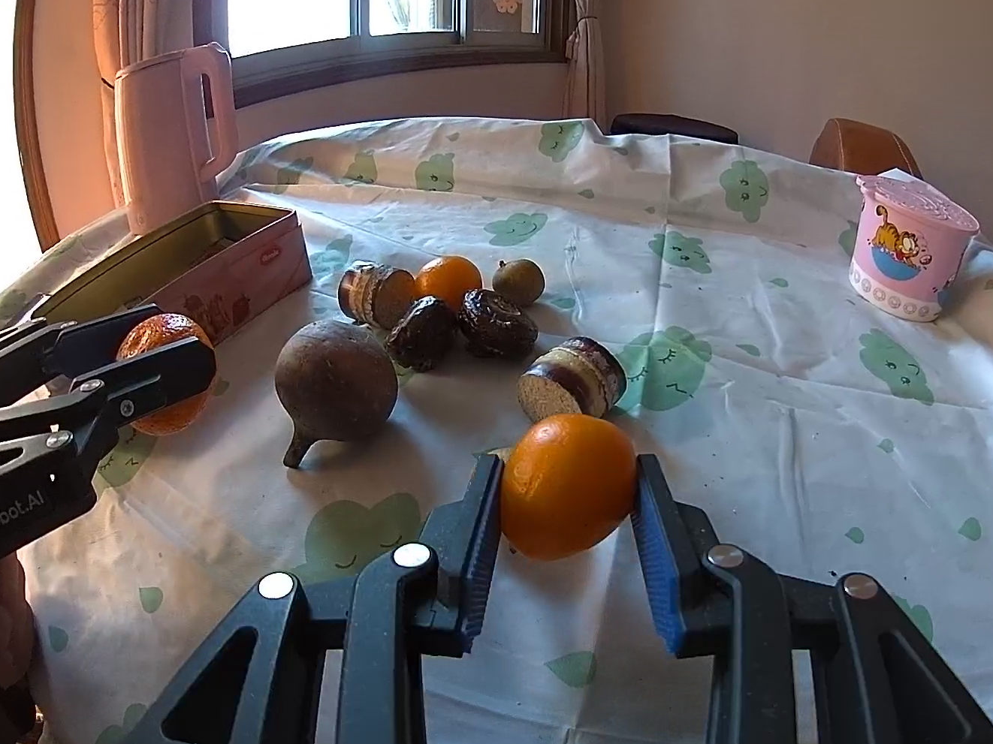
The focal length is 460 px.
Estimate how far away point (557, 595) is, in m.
0.122
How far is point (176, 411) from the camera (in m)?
0.113
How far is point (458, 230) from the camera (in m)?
0.342
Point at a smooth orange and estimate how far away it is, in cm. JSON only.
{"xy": [568, 489], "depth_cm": 10.0}
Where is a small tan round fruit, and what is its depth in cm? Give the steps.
Position in the image: (518, 279)
Endpoints: (499, 266), (540, 294)
Span in pixels = √((540 - 499)² + (294 - 266)²) = 50 px
Actual span ≈ 2.7 cm
Depth = focal length · actual span / span in pixels = 460 · 2.7 / 50 = 24.8 cm
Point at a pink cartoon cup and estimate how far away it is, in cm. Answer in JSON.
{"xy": [915, 235], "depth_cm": 23.5}
